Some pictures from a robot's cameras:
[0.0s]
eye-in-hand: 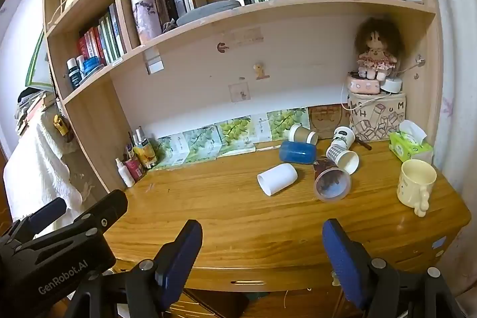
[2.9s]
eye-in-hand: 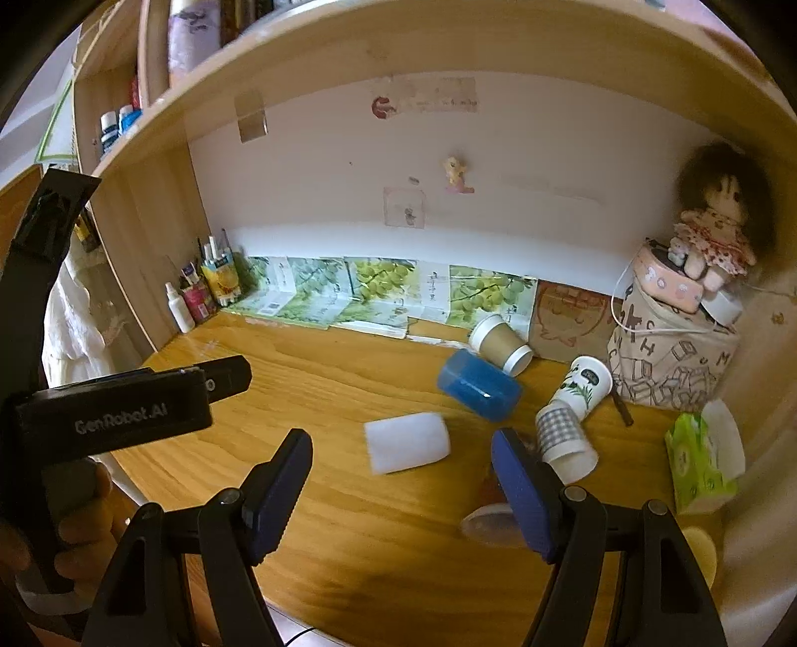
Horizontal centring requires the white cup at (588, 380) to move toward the left.
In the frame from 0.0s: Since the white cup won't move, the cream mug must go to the left in the image to meet it.
